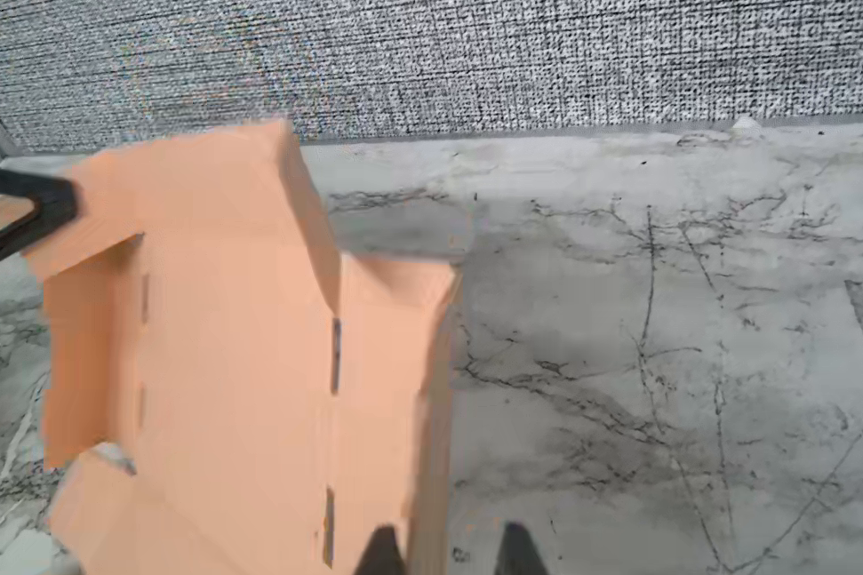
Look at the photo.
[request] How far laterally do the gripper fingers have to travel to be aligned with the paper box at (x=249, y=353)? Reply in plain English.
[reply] The arm's lateral step to align the jaws with the paper box at (x=249, y=353) is 4.9 centimetres left.
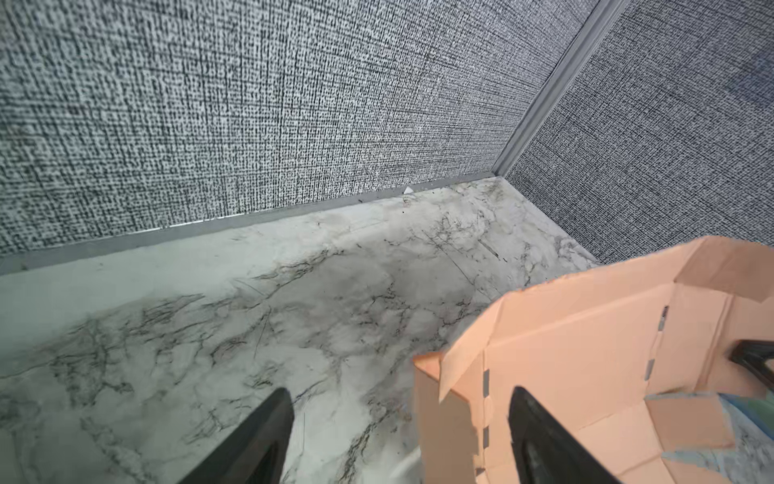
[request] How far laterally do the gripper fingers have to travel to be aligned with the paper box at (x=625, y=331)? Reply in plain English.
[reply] The arm's lateral step to align the jaws with the paper box at (x=625, y=331) is 17.4 centimetres right.
